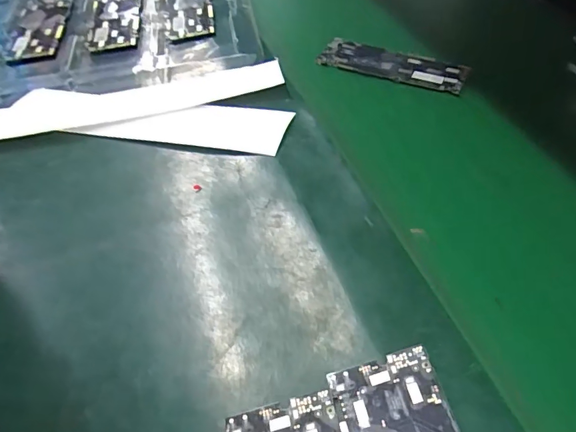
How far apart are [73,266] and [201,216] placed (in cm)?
7.2

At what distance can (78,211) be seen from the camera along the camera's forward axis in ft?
0.92

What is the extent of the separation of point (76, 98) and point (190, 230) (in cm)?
18.0

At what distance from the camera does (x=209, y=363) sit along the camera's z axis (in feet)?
0.67

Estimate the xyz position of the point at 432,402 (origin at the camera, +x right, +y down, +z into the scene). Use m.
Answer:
(0.060, 0.077, 0.167)

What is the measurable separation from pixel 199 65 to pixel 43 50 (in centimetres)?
14.6

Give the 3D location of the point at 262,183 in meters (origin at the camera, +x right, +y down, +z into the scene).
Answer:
(-0.015, -0.020, 0.277)

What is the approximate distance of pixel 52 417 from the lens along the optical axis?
0.20 m

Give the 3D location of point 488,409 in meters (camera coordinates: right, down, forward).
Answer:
(0.084, 0.082, 0.166)

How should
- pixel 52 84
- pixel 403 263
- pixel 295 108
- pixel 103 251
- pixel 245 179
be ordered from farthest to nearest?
pixel 52 84, pixel 295 108, pixel 245 179, pixel 103 251, pixel 403 263

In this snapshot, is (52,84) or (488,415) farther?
(52,84)

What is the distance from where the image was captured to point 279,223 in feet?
0.84

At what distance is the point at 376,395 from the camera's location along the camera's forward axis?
6.87 inches

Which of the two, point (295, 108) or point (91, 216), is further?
point (295, 108)

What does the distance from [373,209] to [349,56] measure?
0.623ft

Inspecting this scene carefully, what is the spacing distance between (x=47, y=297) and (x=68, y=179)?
88mm

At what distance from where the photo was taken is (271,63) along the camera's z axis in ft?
1.19

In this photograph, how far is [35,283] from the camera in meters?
0.25

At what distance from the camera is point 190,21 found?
422mm

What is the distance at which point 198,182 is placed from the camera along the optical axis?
0.29 m

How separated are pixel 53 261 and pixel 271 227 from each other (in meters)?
0.12

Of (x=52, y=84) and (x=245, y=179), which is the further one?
(x=52, y=84)

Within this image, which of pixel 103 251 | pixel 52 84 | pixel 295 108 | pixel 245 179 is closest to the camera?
pixel 103 251
